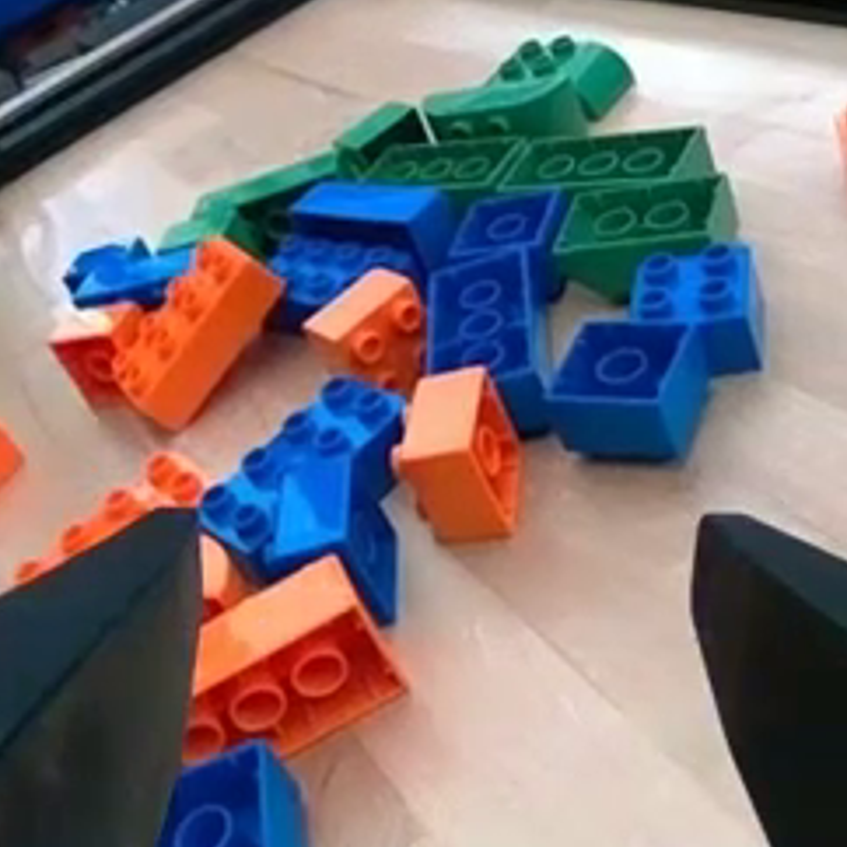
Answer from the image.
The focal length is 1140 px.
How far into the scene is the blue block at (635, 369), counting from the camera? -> ~29.4cm
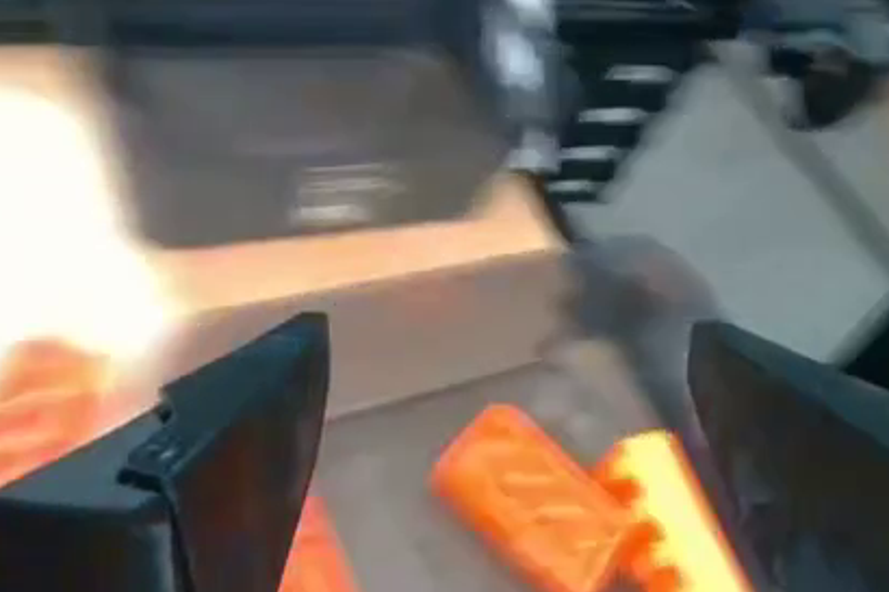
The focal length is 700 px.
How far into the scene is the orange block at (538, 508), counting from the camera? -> ~25.0cm
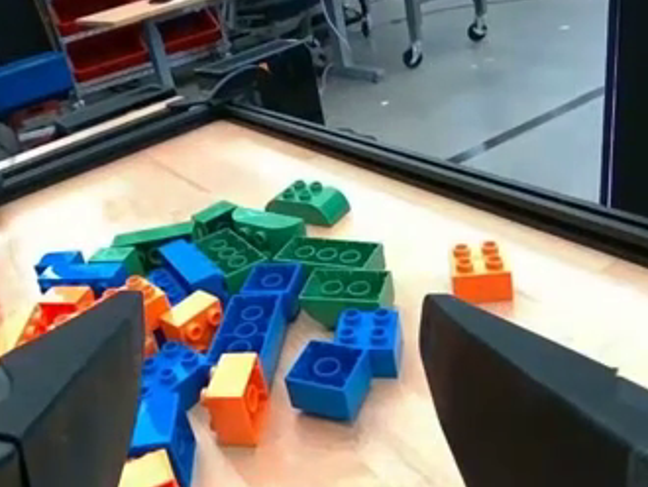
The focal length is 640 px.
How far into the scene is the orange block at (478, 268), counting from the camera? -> ~36.5cm
